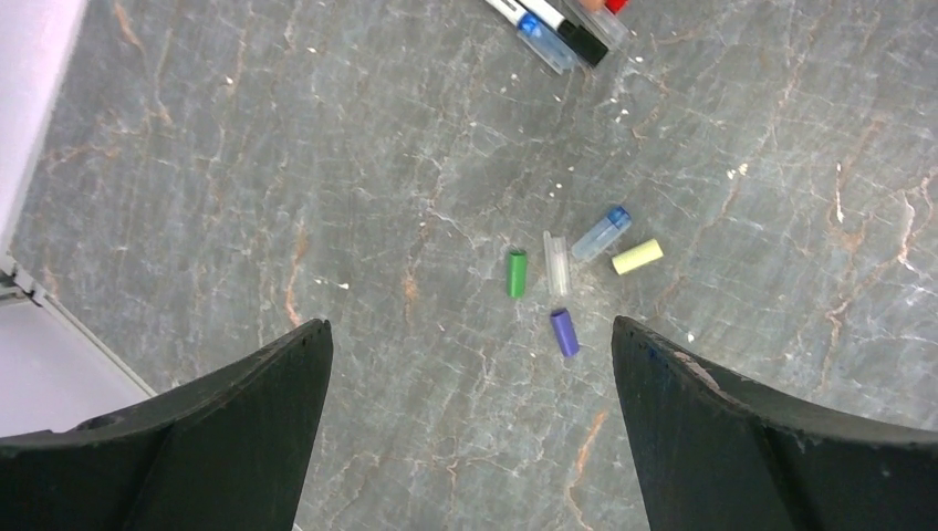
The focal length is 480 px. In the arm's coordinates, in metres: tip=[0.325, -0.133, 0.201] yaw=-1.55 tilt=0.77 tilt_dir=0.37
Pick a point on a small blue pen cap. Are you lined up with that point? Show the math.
Small blue pen cap: pixel (616, 216)
Where the gripper would land if it went straight down: (557, 249)
Error right in the image ≈ 0.037 m
Error up in the image ≈ 0.022 m
Image right, in the arm's axes = (cos(yaw), sin(yaw)) = (cos(-1.55), sin(-1.55)) = (0.021, -1.000)
Image up, in the arm's axes = (-sin(yaw), cos(yaw)) = (1.000, 0.021)
Move = error right × image right + error up × image up = 0.037 × (0.021, -1.000) + 0.022 × (1.000, 0.021) = (0.023, -0.037) m
Goal = tip + move = (0.325, -0.133) + (0.023, -0.037) = (0.348, -0.170) m
Length of the move = √(0.023² + (-0.037)²) = 0.044 m
Lined up (within 0.02 m)? 0.044 ≥ 0.02, so no
